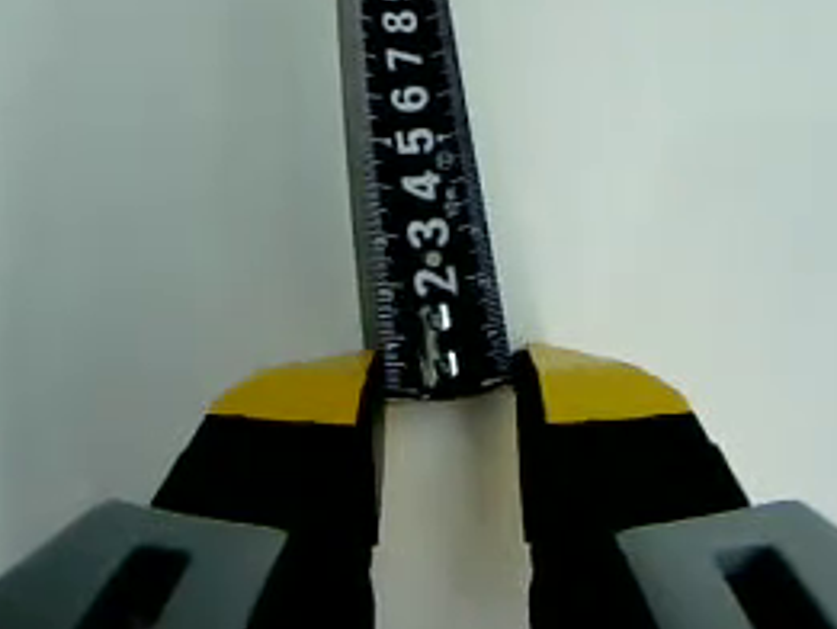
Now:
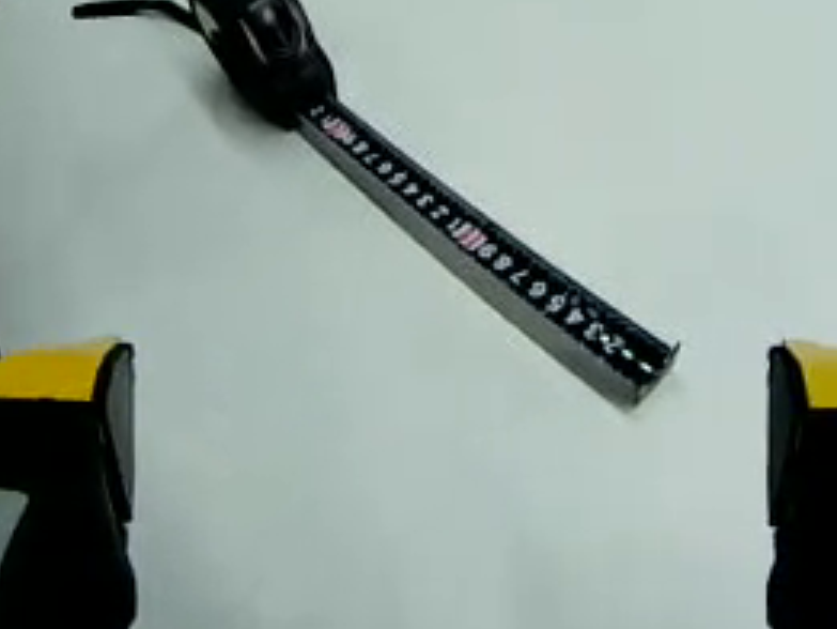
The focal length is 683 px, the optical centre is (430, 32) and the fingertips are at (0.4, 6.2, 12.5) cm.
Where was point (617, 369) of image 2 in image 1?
[406, 332]
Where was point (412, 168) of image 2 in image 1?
out of view
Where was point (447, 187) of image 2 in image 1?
out of view
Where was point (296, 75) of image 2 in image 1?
out of view
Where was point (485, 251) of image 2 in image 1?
out of view
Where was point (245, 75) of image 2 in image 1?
out of view
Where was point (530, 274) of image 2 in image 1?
[421, 67]
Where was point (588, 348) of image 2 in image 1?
[393, 254]
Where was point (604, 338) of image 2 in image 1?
[431, 258]
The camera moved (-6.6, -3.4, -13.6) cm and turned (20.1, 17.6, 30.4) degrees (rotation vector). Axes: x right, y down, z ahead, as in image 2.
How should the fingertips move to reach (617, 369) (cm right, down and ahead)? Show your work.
Match in image 1: (406, 332)
Lens distortion: too large to triangulate
Estimated depth ≈ 22.3 cm
Right of the camera ≈ 6.9 cm
Down from the camera ≈ 12.4 cm
From the fingertips = (right, down, depth) − fingertips = (6.9, 12.4, 22.3) − (0.4, 6.2, 12.5) = (6.5, 6.2, 9.8) cm
If I closed now, would that point be between the fingertips? no
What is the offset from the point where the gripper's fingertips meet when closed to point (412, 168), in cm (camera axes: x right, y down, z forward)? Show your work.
Match in image 1: out of view, so can't triangulate
Estimated depth ≈ 31.9 cm
Right of the camera ≈ -0.9 cm
Down from the camera ≈ 6.5 cm
From the fingertips = (right, down, depth) − fingertips = (-0.9, 6.5, 31.9) − (0.4, 6.2, 12.5) = (-1.3, 0.3, 19.4) cm
If I closed now, would that point be between the fingertips? no
